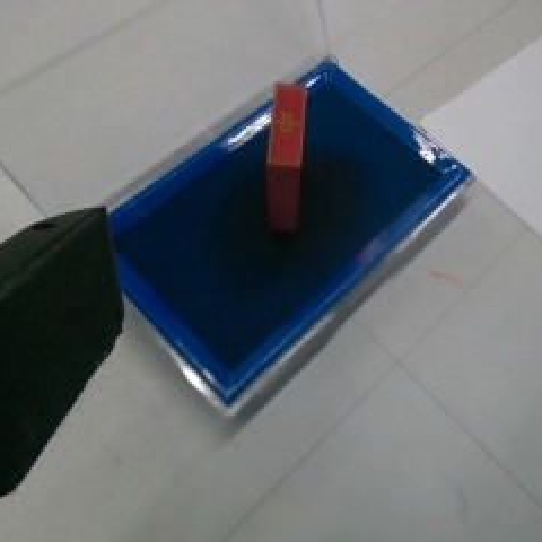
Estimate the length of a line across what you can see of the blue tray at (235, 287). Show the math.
Actual size ≈ 13.0 cm
Edges: (155, 325), (414, 128)
Size in the image = √((414 − 155)² + (325 − 128)²) = 325 px
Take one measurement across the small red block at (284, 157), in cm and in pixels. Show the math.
Actual size ≈ 5.1 cm
Edges: (280, 231), (289, 85)
Size in the image = √((289 − 280)² + (231 − 85)²) = 146 px
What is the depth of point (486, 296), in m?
0.197
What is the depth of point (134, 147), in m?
0.211
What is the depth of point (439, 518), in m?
0.163
